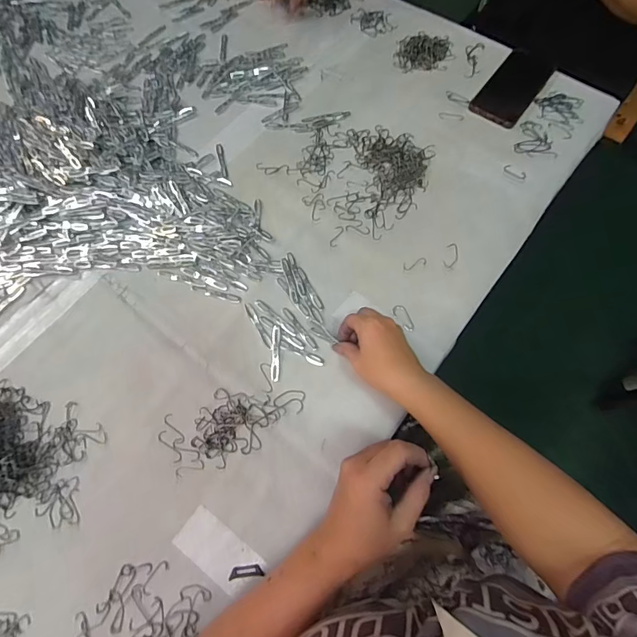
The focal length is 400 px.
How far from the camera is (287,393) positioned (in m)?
0.490

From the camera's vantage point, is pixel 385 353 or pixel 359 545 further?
pixel 385 353

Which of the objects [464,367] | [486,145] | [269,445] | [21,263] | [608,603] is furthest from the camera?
[464,367]

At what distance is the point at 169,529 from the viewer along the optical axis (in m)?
0.442

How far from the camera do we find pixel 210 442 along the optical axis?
1.541ft

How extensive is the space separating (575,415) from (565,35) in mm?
1106

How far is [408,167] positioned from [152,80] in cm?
46.8

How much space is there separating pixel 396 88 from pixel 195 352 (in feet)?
1.781

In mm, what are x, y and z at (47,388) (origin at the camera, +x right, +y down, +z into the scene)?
(-337, 85, 491)

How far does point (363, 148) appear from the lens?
0.618 m

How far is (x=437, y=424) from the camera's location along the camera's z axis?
39.3 centimetres

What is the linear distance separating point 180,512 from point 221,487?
0.165 feet

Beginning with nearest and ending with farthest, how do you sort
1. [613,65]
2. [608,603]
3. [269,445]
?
[608,603]
[269,445]
[613,65]

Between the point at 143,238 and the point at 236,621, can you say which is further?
the point at 143,238

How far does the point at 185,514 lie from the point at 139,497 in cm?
5.6

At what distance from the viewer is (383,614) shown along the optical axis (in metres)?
0.309

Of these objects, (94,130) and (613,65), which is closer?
(94,130)

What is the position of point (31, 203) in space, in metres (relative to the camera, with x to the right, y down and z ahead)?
(-0.409, -0.164, 0.550)

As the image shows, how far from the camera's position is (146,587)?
0.423 m

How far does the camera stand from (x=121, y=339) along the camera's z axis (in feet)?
1.681

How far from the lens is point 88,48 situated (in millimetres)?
700

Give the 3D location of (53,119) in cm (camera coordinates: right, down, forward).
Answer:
(-39.7, -29.8, 57.3)

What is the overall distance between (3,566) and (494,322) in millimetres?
1471
